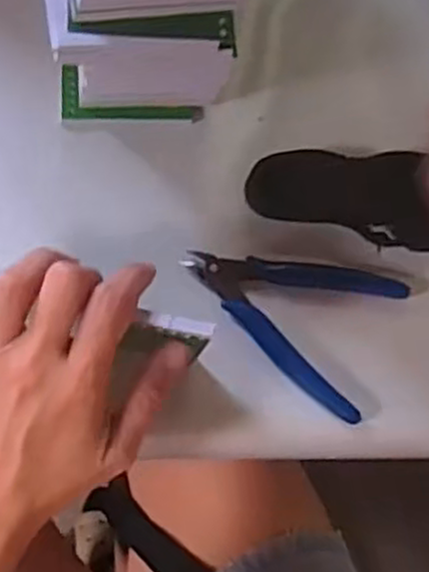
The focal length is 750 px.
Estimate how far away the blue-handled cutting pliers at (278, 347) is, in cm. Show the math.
Edges: (187, 255), (361, 421)
True span across the view ≈ 13.5 cm
Apparent span = √((361 − 187)² + (421 − 255)²) = 240 px
Distance from the camera = focal length × true span ÷ apparent span = 750 × 13.5 ÷ 240 = 42.2 cm
